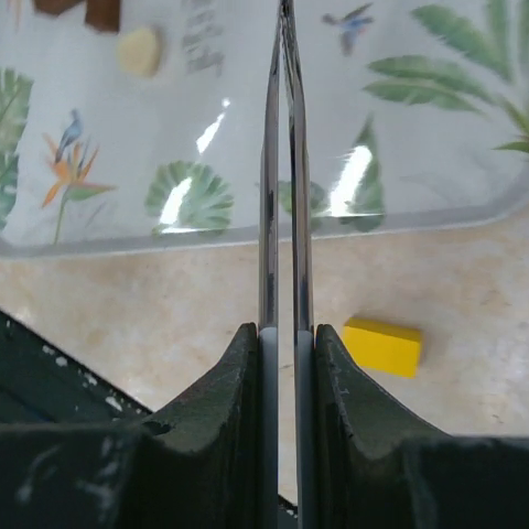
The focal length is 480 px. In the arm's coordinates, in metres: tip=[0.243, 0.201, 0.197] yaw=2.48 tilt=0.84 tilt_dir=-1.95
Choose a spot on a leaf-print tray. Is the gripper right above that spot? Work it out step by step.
Leaf-print tray: pixel (108, 159)
Where the gripper would land: (375, 280)
Gap right in the image ≈ -0.202 m
Gap up in the image ≈ 0.086 m
Image right, in the arm's axes = (cos(yaw), sin(yaw)) = (cos(2.48), sin(2.48)) = (-0.789, 0.614)
Image up, in the arm's axes = (-sin(yaw), cos(yaw)) = (-0.614, -0.789)
Move = gap right · image right + gap up · image up = -0.202 · (-0.789, 0.614) + 0.086 · (-0.614, -0.789) = (0.107, -0.192) m
Target = tip + move = (0.243, 0.201) + (0.107, -0.192) = (0.350, 0.009) m
Distance to move = √(0.107² + (-0.192)²) = 0.220 m
Lined up (within 0.02 m)? 0.220 ≥ 0.02, so no
